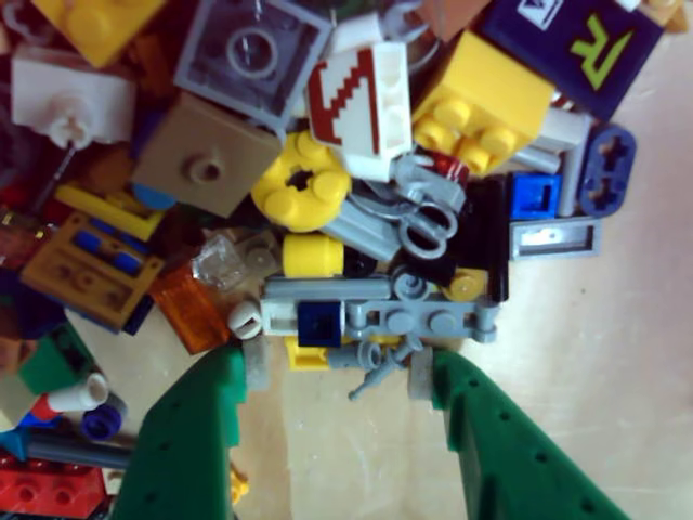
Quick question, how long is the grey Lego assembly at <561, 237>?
2.1 centimeters.

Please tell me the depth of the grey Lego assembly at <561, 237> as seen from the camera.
8.9 centimeters.

